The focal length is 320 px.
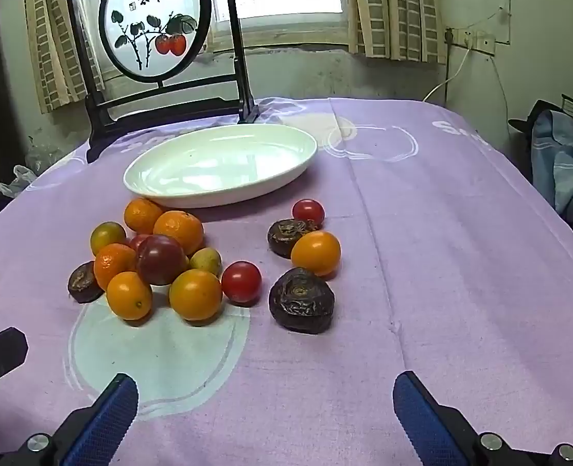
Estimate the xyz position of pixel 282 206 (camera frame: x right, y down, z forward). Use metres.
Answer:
(-0.004, -0.028, 0.340)

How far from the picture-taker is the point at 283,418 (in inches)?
6.12

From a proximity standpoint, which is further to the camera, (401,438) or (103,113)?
(103,113)

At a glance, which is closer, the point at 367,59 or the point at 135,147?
the point at 135,147

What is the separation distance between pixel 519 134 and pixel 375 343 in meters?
1.356

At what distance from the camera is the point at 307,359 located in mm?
187

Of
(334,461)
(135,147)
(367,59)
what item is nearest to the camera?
(334,461)

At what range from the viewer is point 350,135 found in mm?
489

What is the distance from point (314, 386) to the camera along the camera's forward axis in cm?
17.1

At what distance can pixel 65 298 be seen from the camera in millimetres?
246

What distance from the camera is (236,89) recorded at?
3.772 feet

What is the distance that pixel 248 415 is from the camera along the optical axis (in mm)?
158

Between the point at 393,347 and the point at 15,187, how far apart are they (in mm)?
1491

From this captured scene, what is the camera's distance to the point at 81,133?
1235 millimetres

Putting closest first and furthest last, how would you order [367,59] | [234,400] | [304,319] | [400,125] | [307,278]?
[234,400] < [304,319] < [307,278] < [400,125] < [367,59]

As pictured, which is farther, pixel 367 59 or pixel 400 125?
pixel 367 59

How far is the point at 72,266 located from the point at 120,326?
128mm

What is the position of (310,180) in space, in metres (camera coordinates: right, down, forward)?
(0.029, -0.064, 0.384)

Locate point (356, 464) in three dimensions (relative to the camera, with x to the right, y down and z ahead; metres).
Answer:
(0.039, 0.118, 0.130)

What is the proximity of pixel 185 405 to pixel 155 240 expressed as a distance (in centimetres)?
11.6

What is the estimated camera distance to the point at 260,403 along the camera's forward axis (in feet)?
0.538

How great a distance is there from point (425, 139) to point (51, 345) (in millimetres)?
558

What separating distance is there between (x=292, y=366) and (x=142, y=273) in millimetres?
124
